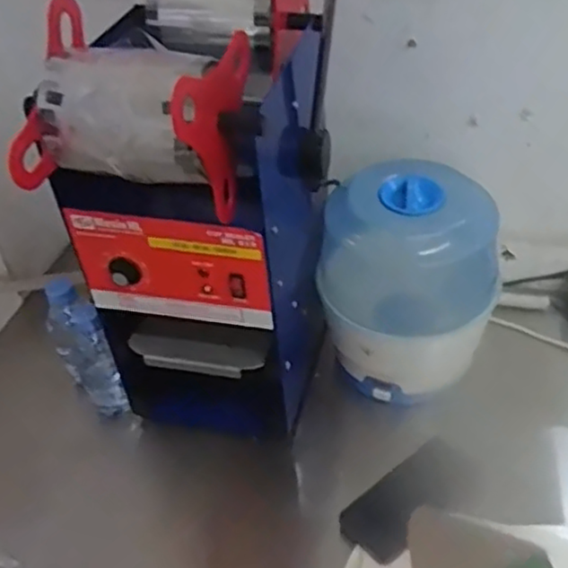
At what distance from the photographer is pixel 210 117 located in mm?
552

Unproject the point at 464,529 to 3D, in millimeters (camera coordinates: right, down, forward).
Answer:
(87, 118, 321)

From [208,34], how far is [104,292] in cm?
31.0

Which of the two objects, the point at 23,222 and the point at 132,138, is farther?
the point at 23,222

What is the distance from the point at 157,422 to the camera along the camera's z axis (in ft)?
2.87

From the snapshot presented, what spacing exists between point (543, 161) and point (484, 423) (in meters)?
0.40

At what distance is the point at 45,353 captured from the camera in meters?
0.89

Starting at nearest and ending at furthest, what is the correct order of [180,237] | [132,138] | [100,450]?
[132,138]
[180,237]
[100,450]

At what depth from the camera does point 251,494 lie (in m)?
0.91

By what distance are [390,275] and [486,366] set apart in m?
0.28

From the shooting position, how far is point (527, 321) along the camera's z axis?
0.98 meters

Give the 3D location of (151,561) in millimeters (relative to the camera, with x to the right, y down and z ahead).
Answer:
(-167, 353, 895)

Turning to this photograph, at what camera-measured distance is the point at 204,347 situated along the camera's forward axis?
0.77 metres

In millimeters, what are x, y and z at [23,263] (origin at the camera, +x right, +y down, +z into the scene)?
(-418, -35, 1140)

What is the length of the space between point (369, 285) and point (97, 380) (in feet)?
1.17

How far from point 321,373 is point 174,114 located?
0.52m

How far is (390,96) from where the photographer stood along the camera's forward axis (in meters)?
0.85

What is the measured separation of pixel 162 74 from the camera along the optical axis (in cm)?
51.4

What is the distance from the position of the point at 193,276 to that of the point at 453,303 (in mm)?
327

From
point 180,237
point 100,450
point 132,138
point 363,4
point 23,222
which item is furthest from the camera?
point 23,222

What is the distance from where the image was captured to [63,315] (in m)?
0.86

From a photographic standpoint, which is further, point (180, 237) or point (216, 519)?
point (216, 519)

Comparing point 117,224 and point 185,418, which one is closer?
point 117,224
